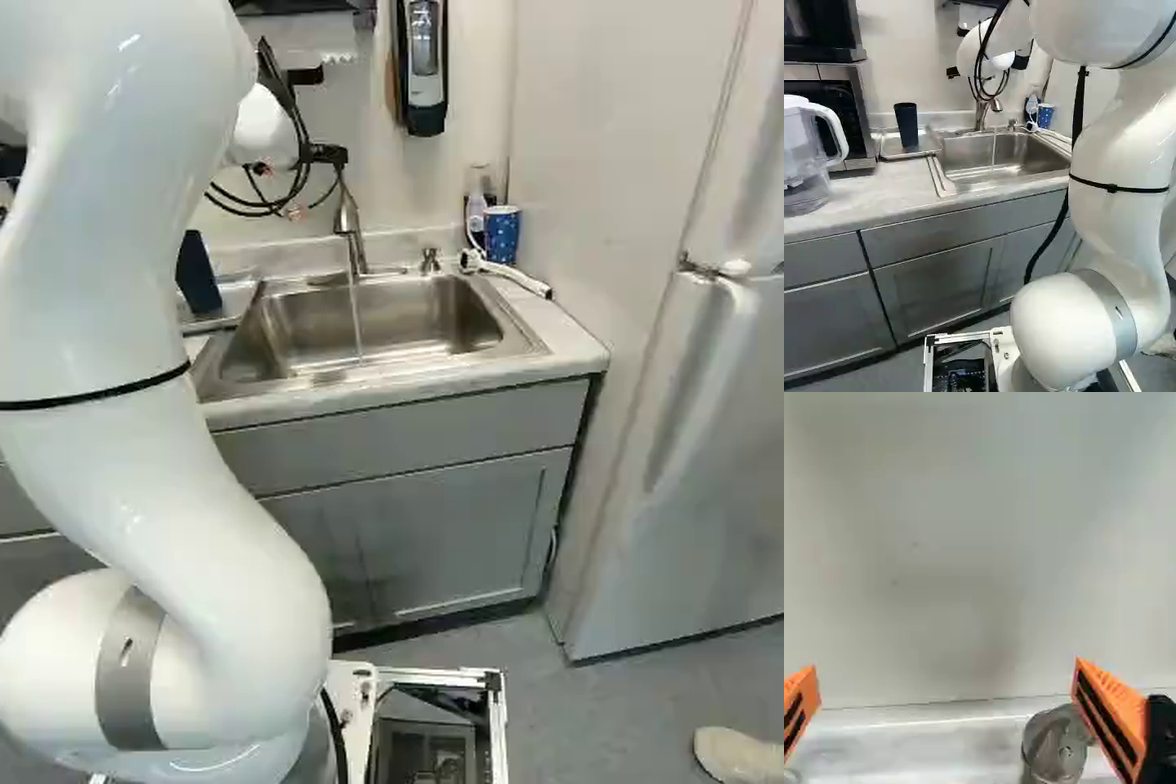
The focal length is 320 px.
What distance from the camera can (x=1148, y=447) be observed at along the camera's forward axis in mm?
248

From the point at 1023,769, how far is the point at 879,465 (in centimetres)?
26.4

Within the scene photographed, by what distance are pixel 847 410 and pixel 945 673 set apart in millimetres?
258

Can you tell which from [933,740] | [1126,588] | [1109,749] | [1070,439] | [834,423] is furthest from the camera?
[933,740]

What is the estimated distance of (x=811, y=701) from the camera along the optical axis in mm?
167

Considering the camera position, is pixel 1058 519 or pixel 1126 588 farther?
pixel 1126 588

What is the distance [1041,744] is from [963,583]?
142 millimetres

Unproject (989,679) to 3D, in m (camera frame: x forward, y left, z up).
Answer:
(0.363, -0.010, -0.104)

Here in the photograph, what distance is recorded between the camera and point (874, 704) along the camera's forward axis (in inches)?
14.08

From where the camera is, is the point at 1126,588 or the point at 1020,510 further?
the point at 1126,588

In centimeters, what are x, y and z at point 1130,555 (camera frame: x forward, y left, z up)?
(29.8, -12.9, 2.8)

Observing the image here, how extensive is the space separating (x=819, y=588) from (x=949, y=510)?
0.132 metres

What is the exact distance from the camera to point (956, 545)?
0.266 m

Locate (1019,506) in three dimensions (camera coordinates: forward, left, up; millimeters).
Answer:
(256, -29, 62)

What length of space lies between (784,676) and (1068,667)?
30.8cm

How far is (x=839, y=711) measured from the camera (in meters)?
0.352

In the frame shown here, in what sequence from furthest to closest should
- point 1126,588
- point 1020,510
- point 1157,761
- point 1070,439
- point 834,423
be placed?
point 1126,588 → point 1020,510 → point 1070,439 → point 834,423 → point 1157,761

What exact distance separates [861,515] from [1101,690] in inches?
7.78

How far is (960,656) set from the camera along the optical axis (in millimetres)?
336

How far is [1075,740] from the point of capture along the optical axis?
241mm

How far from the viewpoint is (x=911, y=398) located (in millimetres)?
204

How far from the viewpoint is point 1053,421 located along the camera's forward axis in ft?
0.746

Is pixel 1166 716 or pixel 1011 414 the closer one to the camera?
pixel 1166 716
